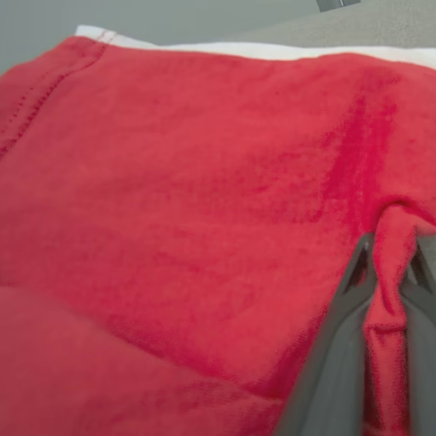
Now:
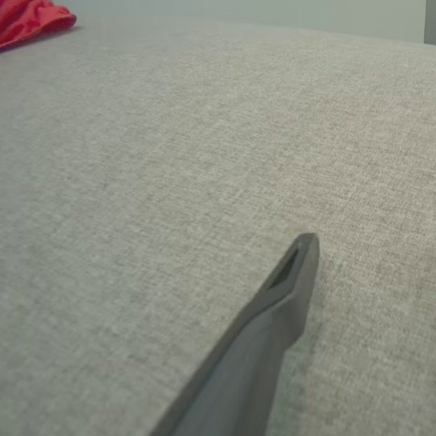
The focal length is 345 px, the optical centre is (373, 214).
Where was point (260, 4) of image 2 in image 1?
[162, 40]
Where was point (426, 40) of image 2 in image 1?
[324, 13]
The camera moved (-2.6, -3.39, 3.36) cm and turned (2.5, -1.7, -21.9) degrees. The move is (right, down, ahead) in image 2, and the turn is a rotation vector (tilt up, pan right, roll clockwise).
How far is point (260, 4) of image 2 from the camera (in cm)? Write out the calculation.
In image 1: (162, 40)
Lens distortion: too large to triangulate
Estimated depth ≈ 64.3 cm
